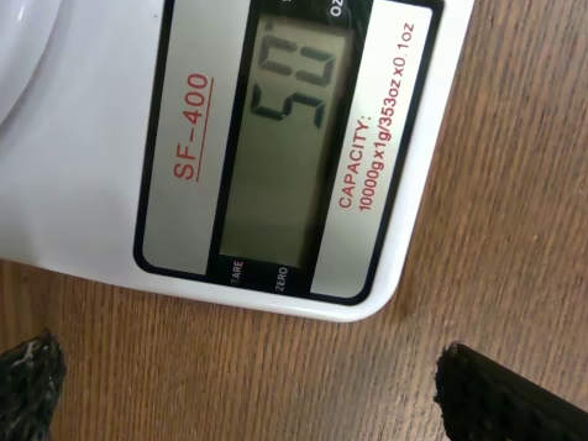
Checking: how far is the scale @ 48,159 from point 316,80? [cm] A rough figure will do. Tell me briefly.

The 3D distance between the scale @ 48,159 and point 316,80 comes to 6 cm.

In this picture, how far from the camera is the scale @ 48,159? [cm] A rough figure will do. Tell me briefly.

Relative to the camera, the scale @ 48,159 sits at a depth of 8 cm.

distance from point 568,376 to point 10,414? [cm] A rough figure will do. Tell me briefly.

The segment joining point 568,376 and point 10,414 has a length of 14 cm.

